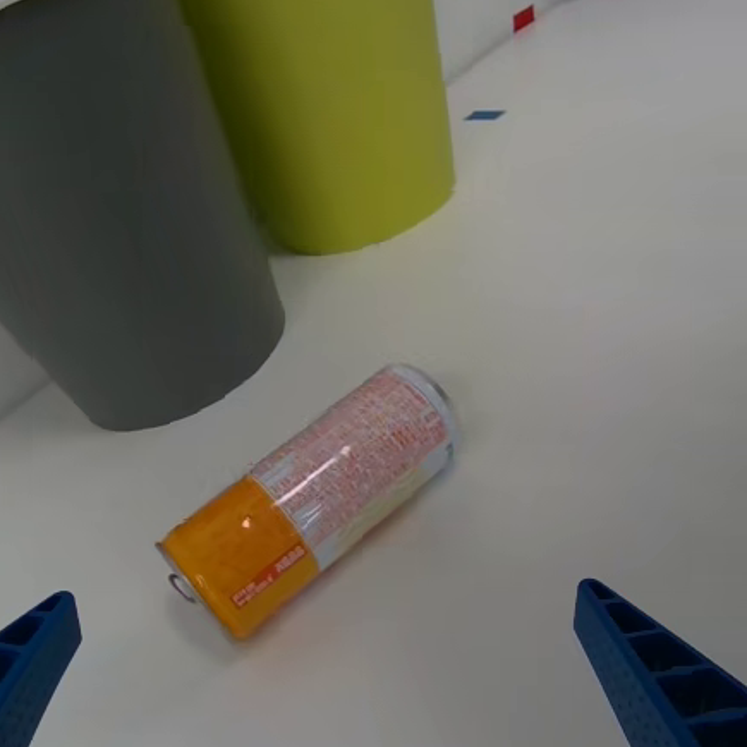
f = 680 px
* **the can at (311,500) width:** 5.1 centimeters.
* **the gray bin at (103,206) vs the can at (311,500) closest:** The can.
